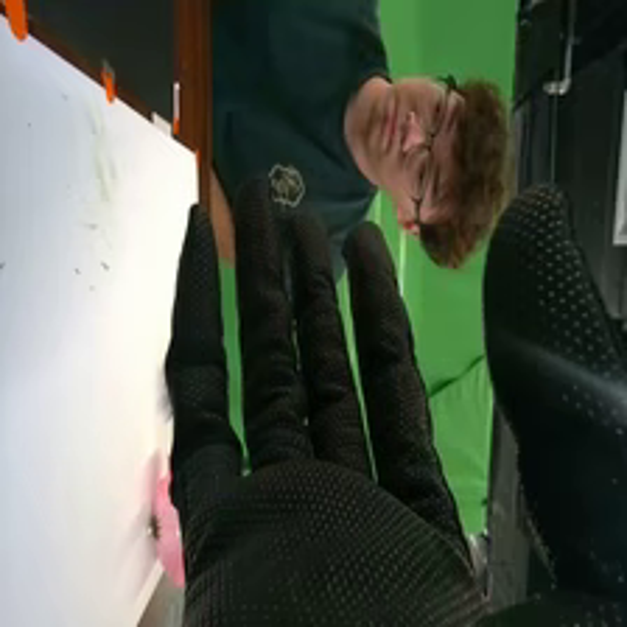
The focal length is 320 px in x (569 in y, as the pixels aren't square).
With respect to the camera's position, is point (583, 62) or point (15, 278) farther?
point (583, 62)

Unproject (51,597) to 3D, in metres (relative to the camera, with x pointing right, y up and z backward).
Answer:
(-0.184, -0.112, -0.218)

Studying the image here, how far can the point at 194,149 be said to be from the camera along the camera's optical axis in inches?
17.70

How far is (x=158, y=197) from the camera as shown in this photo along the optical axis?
0.35 metres

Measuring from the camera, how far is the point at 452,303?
1.46 meters

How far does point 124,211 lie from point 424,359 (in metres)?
1.36

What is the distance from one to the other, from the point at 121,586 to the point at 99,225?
0.19 m

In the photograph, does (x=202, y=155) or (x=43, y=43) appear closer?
(x=43, y=43)

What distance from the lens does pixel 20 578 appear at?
196 millimetres

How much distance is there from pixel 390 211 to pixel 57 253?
1373 millimetres

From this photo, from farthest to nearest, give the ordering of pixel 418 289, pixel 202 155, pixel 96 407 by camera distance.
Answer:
pixel 418 289 > pixel 202 155 > pixel 96 407

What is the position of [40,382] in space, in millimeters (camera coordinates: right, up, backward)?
(-182, -26, -207)

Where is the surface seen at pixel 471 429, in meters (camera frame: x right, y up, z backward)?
(0.733, -0.314, -1.488)

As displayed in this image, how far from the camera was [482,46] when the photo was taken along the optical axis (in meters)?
1.38

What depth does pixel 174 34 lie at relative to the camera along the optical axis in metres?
0.38

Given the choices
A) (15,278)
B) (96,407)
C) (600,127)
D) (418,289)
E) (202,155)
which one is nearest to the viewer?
(15,278)

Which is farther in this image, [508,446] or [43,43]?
[508,446]

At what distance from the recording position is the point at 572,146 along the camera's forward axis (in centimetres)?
232.7

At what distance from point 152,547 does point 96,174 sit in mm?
232

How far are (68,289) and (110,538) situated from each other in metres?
0.13

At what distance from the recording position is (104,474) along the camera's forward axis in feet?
0.89

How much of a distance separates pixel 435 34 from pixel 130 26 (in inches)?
54.86

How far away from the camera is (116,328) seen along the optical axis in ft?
0.93
